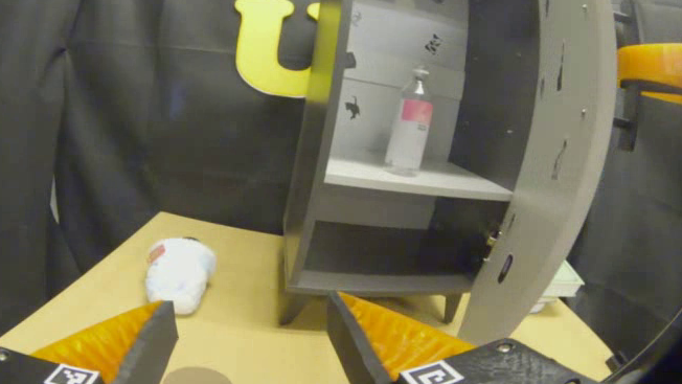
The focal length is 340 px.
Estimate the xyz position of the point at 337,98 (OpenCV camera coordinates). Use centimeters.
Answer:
(-0.2, -13.7, 42.3)

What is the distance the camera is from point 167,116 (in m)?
0.812

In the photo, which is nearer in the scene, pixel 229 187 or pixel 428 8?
pixel 428 8

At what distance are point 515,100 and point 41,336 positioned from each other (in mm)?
955

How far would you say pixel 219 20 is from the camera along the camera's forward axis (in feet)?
2.490

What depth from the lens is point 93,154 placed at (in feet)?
2.540

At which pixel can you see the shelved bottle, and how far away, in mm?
[409, 121], 529 mm

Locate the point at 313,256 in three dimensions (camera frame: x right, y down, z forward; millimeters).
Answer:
(-48, 142, 633)

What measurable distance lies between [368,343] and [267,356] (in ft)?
1.554

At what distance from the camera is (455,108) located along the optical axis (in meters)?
0.795

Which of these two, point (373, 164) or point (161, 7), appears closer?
point (373, 164)

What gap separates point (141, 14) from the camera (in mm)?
691

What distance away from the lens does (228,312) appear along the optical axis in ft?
1.914

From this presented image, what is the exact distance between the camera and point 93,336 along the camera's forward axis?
0.308 ft

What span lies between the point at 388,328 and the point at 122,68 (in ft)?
3.182

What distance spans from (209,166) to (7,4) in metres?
0.774

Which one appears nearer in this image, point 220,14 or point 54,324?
point 54,324

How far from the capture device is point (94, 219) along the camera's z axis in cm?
85.2
